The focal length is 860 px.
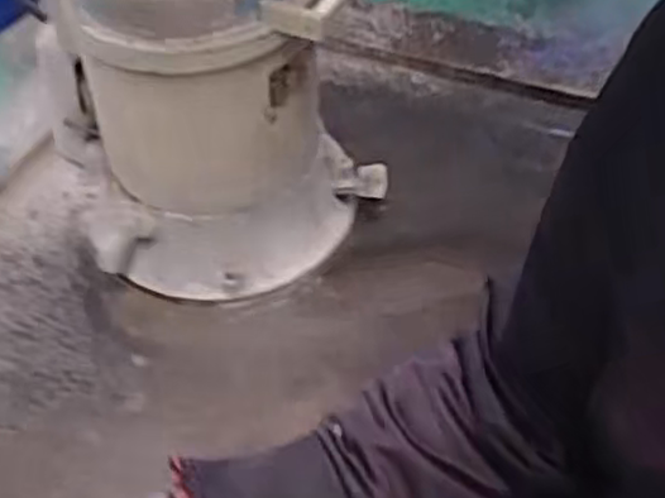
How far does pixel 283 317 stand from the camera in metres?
1.754

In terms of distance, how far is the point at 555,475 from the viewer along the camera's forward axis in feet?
1.269

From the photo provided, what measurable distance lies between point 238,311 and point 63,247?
430 millimetres

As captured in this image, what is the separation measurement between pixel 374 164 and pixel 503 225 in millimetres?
301

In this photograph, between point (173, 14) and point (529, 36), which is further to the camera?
point (529, 36)

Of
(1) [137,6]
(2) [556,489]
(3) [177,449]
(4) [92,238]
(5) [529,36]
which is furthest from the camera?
(5) [529,36]

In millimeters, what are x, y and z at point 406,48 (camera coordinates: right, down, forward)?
(192, -539, 2318)

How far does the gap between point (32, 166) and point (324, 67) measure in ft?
2.571

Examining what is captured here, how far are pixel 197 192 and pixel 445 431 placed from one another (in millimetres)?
1295

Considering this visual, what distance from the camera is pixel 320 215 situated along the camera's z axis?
1829 millimetres

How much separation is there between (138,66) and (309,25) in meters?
0.290

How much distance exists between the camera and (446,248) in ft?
6.096

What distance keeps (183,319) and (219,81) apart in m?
0.524

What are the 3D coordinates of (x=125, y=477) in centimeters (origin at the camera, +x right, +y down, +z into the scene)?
(-36.3, 39.8, 148.8)

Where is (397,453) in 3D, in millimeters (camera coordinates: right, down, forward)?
(26, 87, 384)

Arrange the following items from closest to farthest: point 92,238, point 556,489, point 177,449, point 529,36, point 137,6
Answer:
point 556,489
point 137,6
point 177,449
point 92,238
point 529,36

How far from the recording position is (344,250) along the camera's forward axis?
1.825 meters

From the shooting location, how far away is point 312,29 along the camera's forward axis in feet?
4.610

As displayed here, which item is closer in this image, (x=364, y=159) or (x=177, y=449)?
(x=177, y=449)

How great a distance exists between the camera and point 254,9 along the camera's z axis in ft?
4.561

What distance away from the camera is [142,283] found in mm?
1728

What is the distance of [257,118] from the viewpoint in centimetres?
157.0

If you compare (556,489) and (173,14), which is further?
(173,14)
